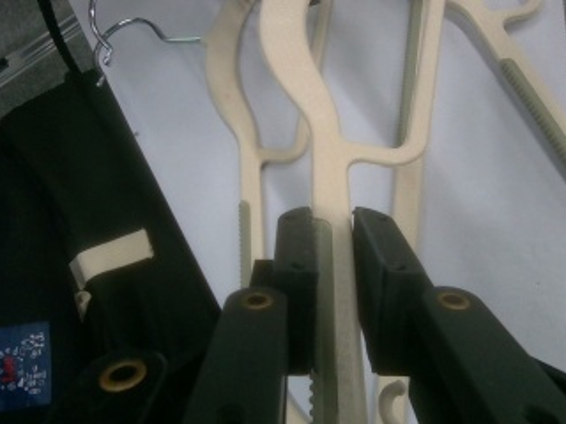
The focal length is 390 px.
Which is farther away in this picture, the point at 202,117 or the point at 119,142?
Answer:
That would be the point at 119,142.
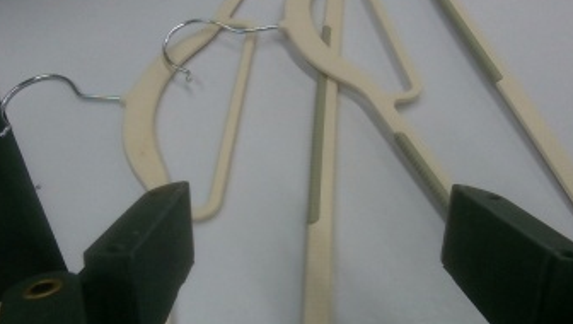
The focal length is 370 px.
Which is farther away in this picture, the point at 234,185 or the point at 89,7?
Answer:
That would be the point at 89,7.
